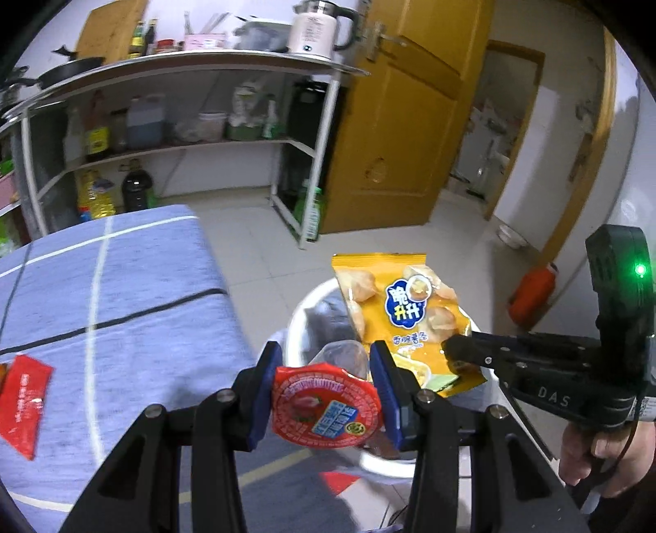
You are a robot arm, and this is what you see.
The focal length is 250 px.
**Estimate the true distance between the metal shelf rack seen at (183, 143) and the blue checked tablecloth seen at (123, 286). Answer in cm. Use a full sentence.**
Taking depth into account, the metal shelf rack seen at (183, 143) and the blue checked tablecloth seen at (123, 286) are 81.5 centimeters apart.

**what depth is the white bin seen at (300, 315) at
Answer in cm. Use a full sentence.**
The estimated depth of the white bin seen at (300, 315) from the camera is 24.4 centimeters.

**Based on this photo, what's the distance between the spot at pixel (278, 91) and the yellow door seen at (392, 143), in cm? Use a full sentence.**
The 3D distance between the spot at pixel (278, 91) and the yellow door seen at (392, 143) comes to 56.5 centimeters.

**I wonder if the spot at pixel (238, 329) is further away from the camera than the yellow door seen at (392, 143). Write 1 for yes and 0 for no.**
0

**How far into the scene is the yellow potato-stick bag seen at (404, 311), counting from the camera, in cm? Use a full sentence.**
The photo places the yellow potato-stick bag seen at (404, 311) at a depth of 17.6 centimeters.

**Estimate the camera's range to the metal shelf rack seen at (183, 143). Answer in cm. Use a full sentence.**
In camera coordinates, the metal shelf rack seen at (183, 143) has a depth of 73.1 centimeters.

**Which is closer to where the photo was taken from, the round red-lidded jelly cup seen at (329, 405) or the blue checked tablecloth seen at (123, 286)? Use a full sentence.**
Of the round red-lidded jelly cup seen at (329, 405) and the blue checked tablecloth seen at (123, 286), the shallower in depth is the round red-lidded jelly cup.

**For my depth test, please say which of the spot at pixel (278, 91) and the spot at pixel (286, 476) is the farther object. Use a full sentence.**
Comparing the spot at pixel (278, 91) with the spot at pixel (286, 476), the object at greater depth is the spot at pixel (278, 91).

